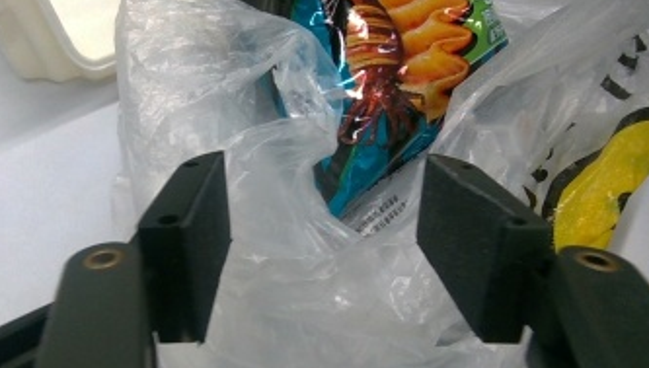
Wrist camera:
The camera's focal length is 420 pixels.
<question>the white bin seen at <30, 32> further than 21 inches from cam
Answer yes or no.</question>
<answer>No.</answer>
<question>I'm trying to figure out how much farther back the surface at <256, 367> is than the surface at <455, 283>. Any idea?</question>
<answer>1.6 inches.</answer>
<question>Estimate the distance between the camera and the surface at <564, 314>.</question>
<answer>2.5 inches.</answer>
